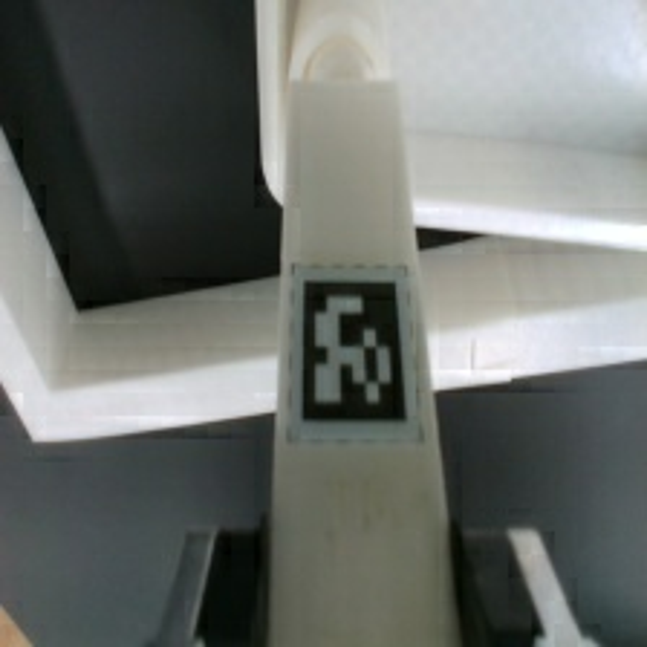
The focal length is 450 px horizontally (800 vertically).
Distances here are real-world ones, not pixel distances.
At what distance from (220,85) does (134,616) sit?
0.280 m

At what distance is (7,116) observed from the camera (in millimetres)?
187

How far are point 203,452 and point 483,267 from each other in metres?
0.171

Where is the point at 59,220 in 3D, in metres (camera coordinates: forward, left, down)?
(0.207, 0.122, -0.025)

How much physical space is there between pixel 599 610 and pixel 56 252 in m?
0.371

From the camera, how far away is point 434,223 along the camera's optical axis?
16.9cm

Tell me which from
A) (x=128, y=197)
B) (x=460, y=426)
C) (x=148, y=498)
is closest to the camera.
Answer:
(x=128, y=197)

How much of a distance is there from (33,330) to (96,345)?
0.026 m

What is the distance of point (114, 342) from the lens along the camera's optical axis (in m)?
0.217

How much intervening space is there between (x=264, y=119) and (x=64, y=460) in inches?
8.18

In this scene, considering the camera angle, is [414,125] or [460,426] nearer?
[414,125]

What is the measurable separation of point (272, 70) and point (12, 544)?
11.93 inches

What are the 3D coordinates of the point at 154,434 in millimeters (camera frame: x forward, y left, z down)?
(267, 101, 38)

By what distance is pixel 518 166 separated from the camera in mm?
185

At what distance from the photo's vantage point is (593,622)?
338 mm

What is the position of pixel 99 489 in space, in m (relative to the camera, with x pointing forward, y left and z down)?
(0.291, 0.145, 0.061)

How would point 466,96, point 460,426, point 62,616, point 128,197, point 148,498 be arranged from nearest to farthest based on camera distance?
1. point 466,96
2. point 128,197
3. point 460,426
4. point 148,498
5. point 62,616

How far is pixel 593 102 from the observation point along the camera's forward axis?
17.3 centimetres

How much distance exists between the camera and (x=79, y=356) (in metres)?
0.217

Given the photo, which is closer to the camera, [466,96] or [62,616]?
[466,96]

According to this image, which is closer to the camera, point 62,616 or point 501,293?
point 501,293

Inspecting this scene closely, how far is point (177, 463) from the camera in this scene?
0.278 metres

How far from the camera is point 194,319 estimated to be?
21.5 centimetres
